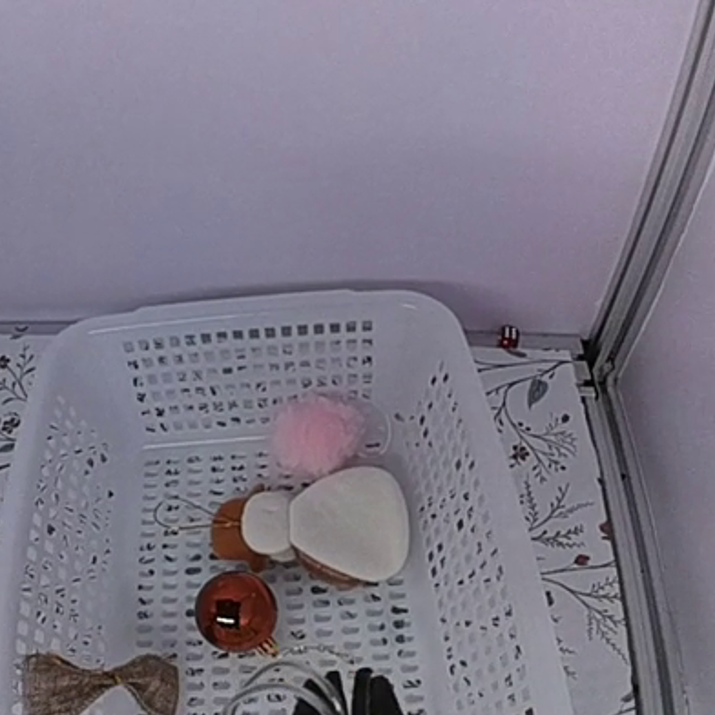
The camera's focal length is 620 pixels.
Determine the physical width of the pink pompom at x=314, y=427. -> around 5.6 centimetres
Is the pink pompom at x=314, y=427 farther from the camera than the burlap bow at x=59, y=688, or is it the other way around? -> the pink pompom
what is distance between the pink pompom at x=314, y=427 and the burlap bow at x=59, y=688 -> around 21.9 centimetres
